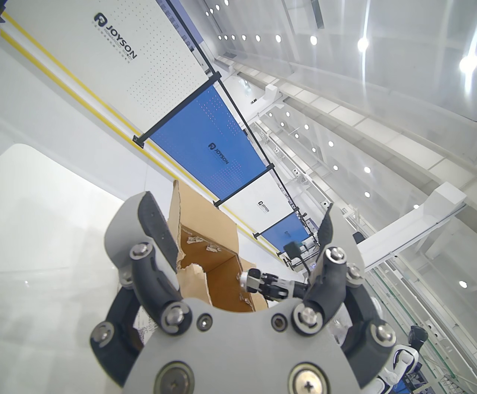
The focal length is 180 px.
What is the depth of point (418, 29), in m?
4.648
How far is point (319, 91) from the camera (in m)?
8.668
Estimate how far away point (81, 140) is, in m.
1.282
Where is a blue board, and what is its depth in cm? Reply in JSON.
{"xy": [204, 138], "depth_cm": 223.0}
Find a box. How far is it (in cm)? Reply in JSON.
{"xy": [206, 235], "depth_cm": 50.2}
